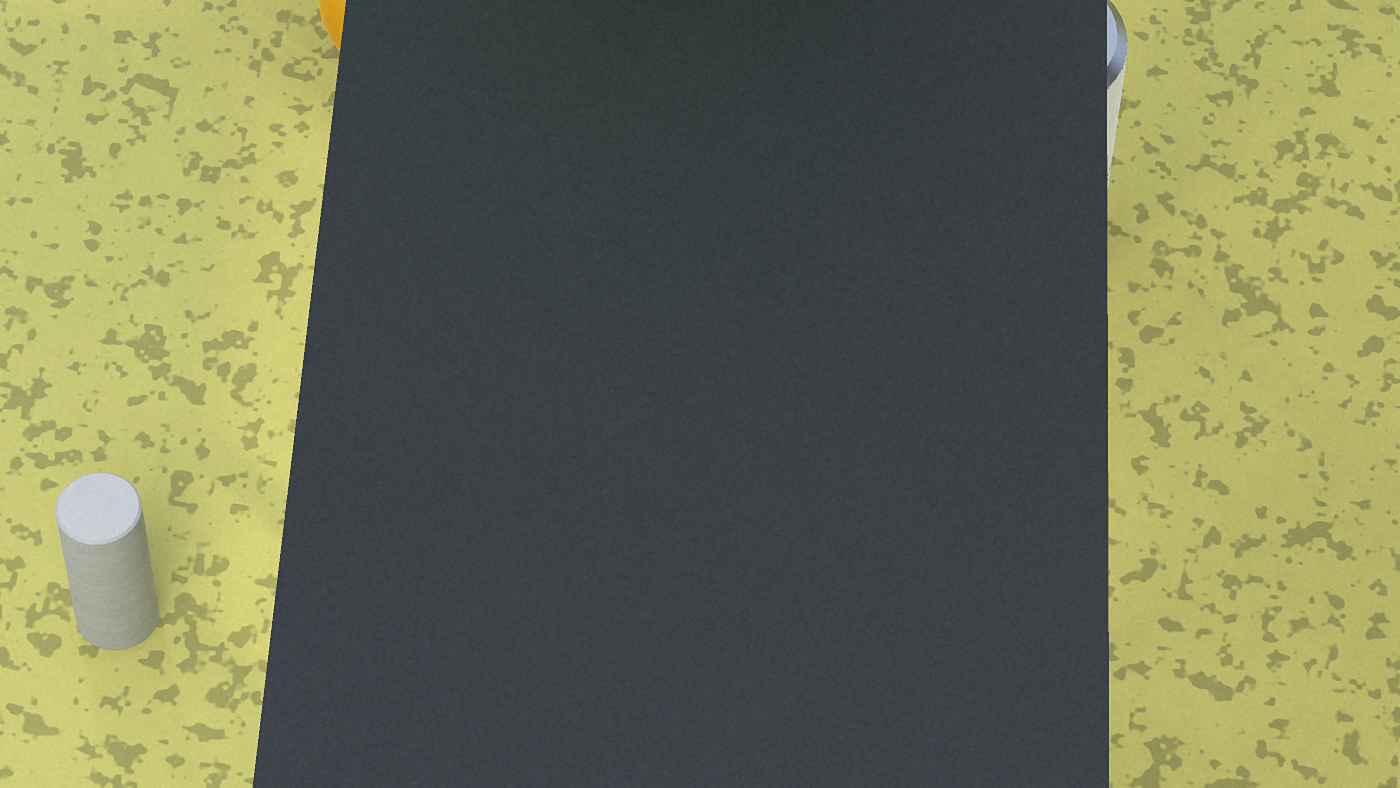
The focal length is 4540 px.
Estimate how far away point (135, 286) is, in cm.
168.1
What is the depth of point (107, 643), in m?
1.588
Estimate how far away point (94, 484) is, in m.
1.547
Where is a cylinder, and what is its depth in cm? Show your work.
Pixel: (107, 560)
Endpoints: (66, 568), (149, 554)
Span in pixels = sqrt((149 - 66)^2 + (568 - 554)^2) = 84 px
True span ≈ 2.8 cm
Depth = focal length * true span / span in pixels = 4540 * 2.8 / 84 = 151.3 cm
